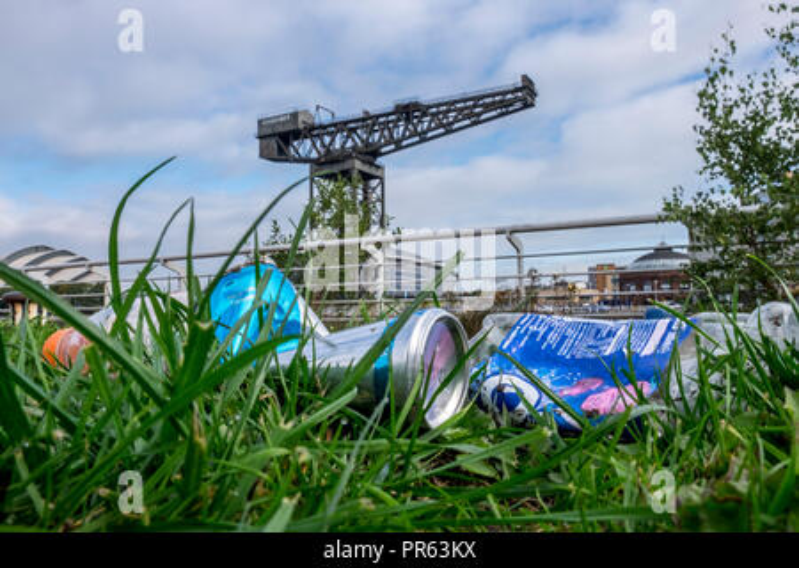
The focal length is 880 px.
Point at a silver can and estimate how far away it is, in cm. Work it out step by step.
Position in the image: (400, 362)
Edges: (281, 354), (467, 370)
Apparent span = √((467 - 281)² + (370 - 354)²) = 187 px
True span ≈ 10.5 cm
Depth = focal length × true span / apparent span = 880 × 10.5 / 187 = 49.4 cm
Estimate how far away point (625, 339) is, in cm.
60.9
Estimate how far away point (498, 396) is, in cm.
53.4
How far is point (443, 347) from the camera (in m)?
0.515
